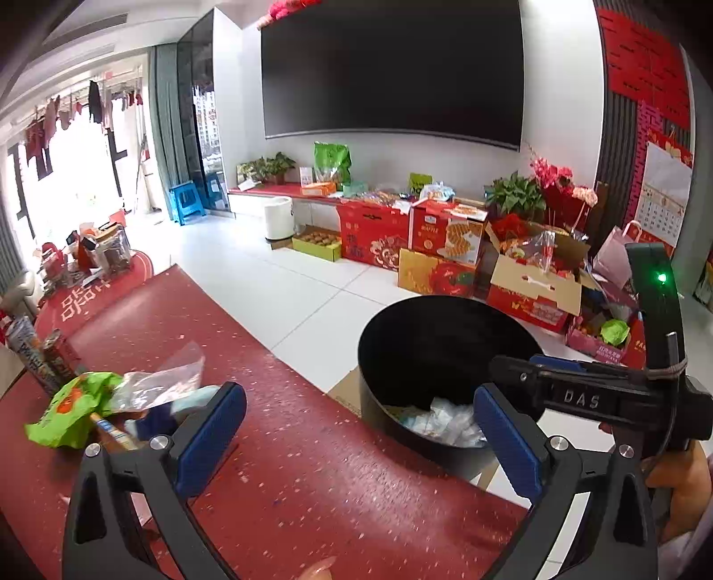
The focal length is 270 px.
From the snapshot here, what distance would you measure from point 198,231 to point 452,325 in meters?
2.592

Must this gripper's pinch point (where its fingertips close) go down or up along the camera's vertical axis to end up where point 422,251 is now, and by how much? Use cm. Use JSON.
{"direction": "up", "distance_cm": 27.9}

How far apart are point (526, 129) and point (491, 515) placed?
1533mm

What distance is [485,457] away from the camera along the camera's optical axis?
0.200 meters

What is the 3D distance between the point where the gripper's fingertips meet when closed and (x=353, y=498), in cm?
14.1

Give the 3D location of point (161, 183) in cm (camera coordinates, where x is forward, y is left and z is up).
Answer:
(234.5, 229.4, 142.3)

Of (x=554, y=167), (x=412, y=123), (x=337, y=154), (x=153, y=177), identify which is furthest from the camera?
(x=153, y=177)

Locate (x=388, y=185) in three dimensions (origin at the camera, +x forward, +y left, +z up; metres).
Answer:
(1.658, -0.190, 0.775)

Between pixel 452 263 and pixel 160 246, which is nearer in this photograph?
pixel 452 263

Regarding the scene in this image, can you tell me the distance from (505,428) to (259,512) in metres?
0.213

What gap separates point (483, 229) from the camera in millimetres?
1038

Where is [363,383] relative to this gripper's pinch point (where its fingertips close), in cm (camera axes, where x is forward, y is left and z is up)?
(11.9, -0.4, -3.7)

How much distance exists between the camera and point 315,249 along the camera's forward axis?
5.381ft

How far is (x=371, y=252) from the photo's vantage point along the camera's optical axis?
1.504 m

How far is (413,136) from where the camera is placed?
1.378 metres

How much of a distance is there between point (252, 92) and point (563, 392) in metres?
2.720

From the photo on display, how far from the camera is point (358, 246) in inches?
60.22

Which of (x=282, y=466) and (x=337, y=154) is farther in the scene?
(x=337, y=154)

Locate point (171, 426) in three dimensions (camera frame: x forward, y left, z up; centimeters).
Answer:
(19.8, 17.7, -11.4)

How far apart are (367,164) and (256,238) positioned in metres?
0.978

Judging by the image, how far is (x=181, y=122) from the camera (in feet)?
6.863

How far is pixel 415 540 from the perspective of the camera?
0.516ft

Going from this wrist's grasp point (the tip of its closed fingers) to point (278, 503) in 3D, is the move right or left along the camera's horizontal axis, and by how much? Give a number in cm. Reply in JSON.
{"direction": "left", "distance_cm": 6.9}

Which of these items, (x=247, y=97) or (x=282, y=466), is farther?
(x=247, y=97)

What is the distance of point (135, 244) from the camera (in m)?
2.179

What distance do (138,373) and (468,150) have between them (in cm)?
162.0

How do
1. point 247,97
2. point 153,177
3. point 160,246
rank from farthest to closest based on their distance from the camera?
point 153,177 → point 160,246 → point 247,97
